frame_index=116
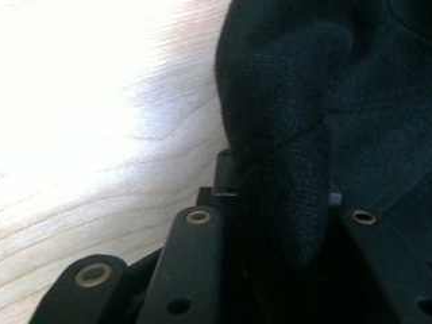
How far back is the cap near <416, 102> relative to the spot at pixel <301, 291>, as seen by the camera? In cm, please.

Roughly 8.8 cm.

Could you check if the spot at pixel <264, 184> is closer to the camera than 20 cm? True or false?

True.

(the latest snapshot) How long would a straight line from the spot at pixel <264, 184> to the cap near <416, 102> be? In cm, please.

Roughly 13.7 cm.

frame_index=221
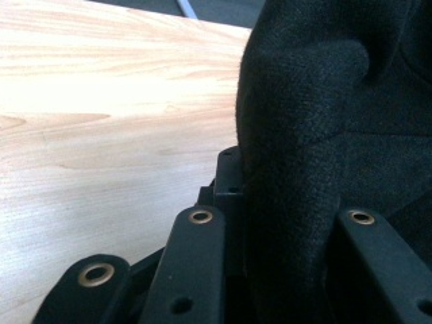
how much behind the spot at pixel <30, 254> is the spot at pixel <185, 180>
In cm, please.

Roughly 9.0 cm.

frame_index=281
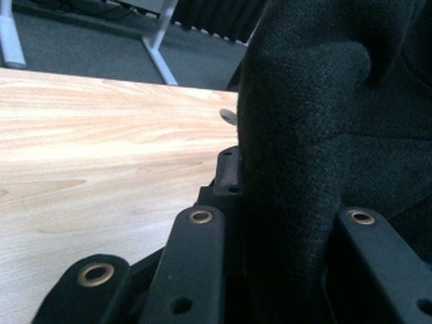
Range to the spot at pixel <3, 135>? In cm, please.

Roughly 33.4 cm.

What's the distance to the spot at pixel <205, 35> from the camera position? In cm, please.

Roughly 248.7 cm.

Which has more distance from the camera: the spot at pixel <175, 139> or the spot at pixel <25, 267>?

The spot at pixel <175, 139>.

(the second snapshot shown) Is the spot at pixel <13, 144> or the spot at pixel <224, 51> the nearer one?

The spot at pixel <13, 144>.

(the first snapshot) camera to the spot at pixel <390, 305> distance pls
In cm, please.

Roughly 4.7 cm.

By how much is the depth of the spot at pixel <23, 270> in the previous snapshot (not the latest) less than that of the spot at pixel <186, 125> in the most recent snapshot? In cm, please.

30.3 cm.

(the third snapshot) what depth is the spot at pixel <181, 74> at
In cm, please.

Roughly 183.3 cm.

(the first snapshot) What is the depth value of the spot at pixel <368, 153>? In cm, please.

Roughly 15.0 cm.

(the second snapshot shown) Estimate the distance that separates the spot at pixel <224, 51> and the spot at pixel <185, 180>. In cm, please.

Roughly 26.4 cm.

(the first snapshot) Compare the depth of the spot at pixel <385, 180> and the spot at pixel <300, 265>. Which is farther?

The spot at pixel <385, 180>.

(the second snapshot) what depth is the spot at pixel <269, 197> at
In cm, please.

Roughly 7.7 cm.

